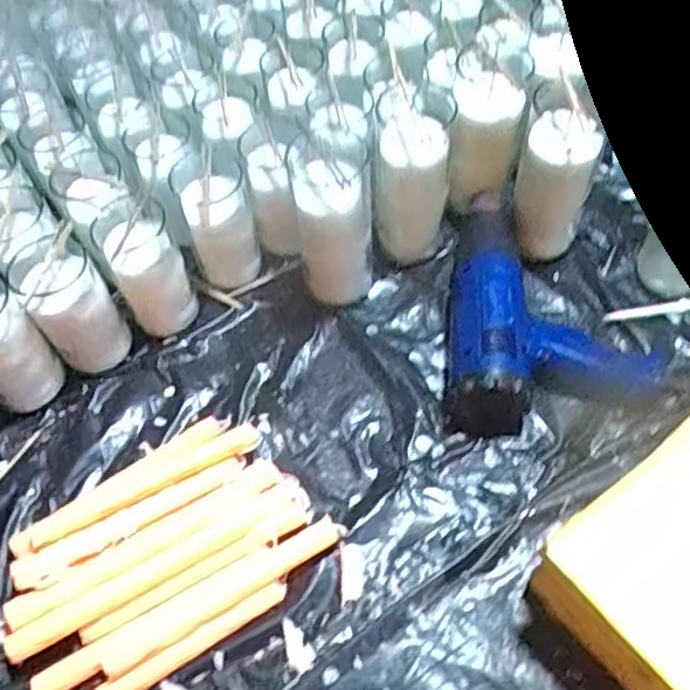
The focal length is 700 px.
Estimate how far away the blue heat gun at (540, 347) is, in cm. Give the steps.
Edges: (498, 209), (497, 437)
Physical size ≈ 20.9 cm
Size in the image = √((498 - 497)² + (437 - 209)²) = 228 px
Distance from the camera = focal length × physical size / size in the image = 700 × 20.9 / 228 = 64.2 cm
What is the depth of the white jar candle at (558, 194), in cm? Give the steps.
Edges: (574, 112), (528, 258)
Physical size ≈ 15.1 cm
Size in the image = √((574 - 528)² + (258 - 112)²) = 153 px
Distance from the camera = focal length × physical size / size in the image = 700 × 15.1 / 153 = 69.1 cm
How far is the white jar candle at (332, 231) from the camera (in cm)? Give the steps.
Edges: (323, 159), (341, 305)
Physical size ≈ 14.1 cm
Size in the image = √((341 - 323)² + (305 - 159)²) = 147 px
Distance from the camera = focal length × physical size / size in the image = 700 × 14.1 / 147 = 67.1 cm
